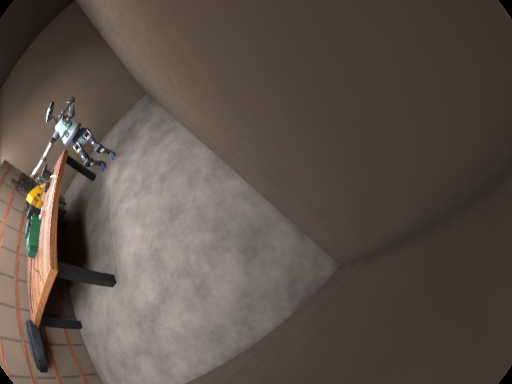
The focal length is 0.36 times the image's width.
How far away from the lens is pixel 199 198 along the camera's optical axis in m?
1.486

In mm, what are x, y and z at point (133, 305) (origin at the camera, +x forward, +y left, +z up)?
(1208, 1107, -1025)

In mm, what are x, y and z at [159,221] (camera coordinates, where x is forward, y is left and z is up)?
(1507, 866, -265)

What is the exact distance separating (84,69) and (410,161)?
4376 mm

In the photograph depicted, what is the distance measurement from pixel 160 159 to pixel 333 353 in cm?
215.6

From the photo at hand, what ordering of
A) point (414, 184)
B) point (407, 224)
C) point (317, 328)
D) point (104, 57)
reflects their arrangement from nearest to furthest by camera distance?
point (414, 184), point (407, 224), point (317, 328), point (104, 57)

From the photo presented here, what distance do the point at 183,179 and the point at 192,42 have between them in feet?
4.722

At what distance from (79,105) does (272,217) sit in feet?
13.538

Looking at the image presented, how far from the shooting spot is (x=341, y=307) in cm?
31.2

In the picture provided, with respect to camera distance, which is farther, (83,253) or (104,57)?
(104,57)

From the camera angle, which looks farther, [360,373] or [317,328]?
[317,328]

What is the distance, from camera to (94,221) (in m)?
1.860

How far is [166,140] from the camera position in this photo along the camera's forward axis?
6.588 ft

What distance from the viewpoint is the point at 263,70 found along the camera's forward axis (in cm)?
25.1

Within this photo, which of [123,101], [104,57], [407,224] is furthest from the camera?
[123,101]

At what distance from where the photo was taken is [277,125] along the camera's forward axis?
36.8 cm

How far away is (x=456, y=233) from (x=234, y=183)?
4.592 feet

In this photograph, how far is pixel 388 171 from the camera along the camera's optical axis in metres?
0.207

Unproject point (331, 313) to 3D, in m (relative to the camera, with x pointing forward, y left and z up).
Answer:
(0.334, -0.170, -0.274)

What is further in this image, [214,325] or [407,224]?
[214,325]

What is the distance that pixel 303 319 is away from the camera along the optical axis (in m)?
0.529

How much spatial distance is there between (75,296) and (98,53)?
4.083 metres

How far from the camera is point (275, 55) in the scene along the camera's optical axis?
0.670 feet
